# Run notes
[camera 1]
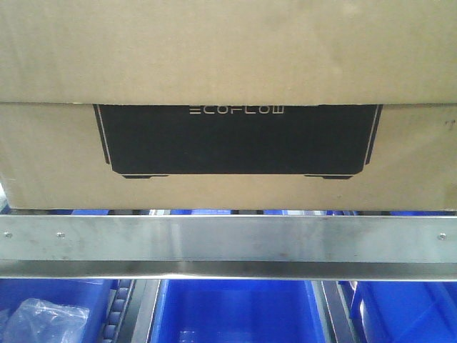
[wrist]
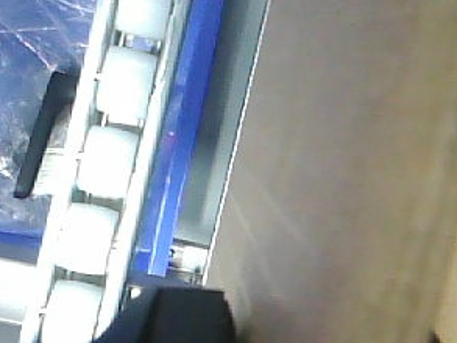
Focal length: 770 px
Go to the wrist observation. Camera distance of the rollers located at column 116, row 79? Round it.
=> 35 centimeters
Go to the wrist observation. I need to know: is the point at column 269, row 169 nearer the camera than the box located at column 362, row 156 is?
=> no
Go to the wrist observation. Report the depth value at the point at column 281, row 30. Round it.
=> 15 centimeters
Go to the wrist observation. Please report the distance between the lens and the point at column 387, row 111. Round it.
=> 7 centimeters
